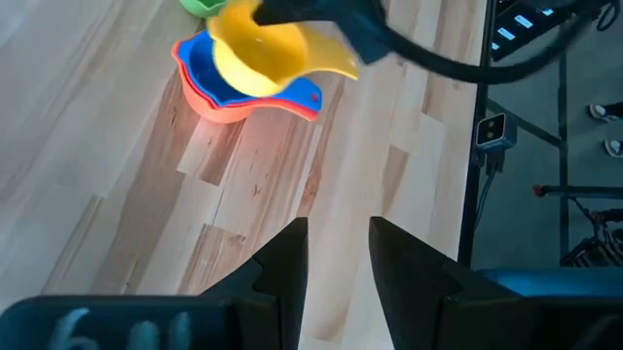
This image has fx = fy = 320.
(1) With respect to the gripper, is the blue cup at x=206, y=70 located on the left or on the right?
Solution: Left
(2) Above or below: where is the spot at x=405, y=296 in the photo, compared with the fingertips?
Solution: Below
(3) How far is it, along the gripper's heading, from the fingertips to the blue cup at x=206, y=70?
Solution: Approximately 21 centimeters
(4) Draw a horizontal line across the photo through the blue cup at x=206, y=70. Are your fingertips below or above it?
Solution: Below
